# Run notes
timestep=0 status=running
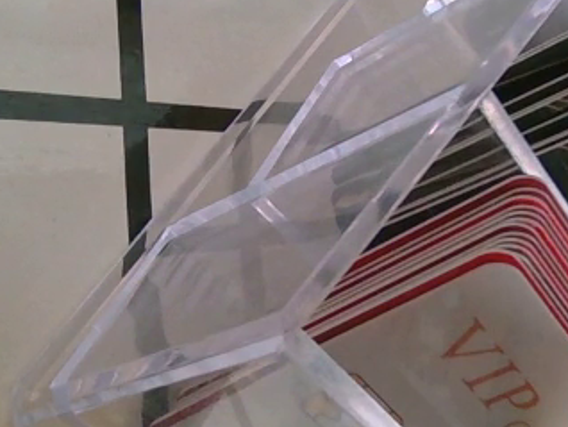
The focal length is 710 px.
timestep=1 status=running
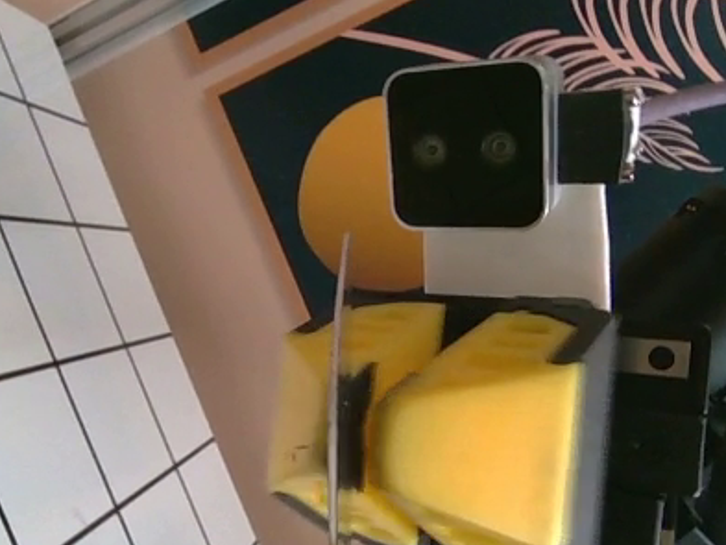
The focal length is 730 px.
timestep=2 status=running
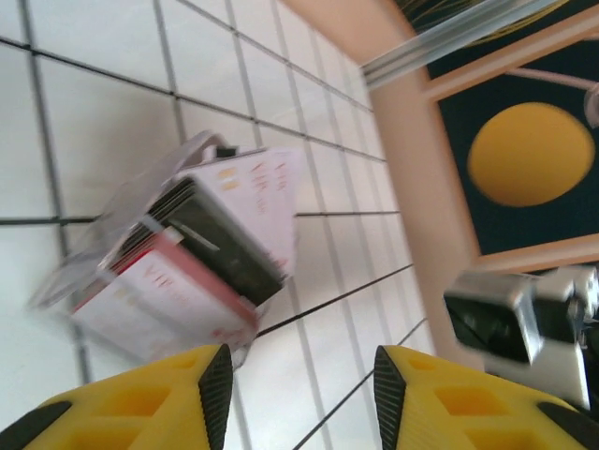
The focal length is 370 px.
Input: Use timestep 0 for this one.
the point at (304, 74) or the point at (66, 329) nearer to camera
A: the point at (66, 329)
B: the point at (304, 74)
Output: A
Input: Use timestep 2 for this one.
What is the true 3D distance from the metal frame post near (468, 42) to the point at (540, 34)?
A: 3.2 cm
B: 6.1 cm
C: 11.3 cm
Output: C
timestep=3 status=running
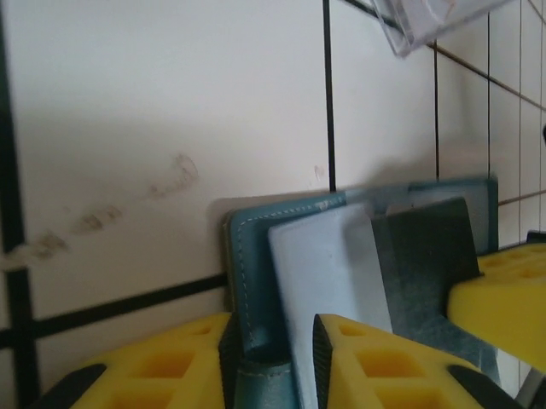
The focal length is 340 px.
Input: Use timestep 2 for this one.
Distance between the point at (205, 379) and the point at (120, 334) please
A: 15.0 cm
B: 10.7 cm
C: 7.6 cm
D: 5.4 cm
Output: A
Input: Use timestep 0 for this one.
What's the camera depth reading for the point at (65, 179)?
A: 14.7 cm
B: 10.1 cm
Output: B
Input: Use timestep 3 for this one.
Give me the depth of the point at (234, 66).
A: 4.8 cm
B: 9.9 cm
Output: B
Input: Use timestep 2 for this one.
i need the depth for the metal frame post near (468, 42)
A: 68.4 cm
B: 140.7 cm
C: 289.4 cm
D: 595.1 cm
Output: A
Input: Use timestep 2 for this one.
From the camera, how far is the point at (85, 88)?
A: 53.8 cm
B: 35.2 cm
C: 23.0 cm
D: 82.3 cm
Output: C
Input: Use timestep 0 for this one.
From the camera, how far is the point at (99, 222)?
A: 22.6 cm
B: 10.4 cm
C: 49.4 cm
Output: B
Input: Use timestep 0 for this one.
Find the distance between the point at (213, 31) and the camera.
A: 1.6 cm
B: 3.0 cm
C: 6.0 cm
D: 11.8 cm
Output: D
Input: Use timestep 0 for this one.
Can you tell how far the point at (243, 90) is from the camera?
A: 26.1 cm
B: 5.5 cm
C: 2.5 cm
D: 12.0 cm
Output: D
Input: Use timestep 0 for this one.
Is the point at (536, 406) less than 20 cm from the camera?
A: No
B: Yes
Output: B
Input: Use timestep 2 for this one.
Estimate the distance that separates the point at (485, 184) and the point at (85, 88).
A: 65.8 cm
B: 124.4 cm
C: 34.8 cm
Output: A
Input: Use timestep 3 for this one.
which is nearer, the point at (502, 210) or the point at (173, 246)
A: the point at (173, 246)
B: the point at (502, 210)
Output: A
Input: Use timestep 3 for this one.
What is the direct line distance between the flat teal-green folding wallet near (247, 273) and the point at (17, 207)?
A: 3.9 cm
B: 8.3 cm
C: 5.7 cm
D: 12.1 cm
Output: C
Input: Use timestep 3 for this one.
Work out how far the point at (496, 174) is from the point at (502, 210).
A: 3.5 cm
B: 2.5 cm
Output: A
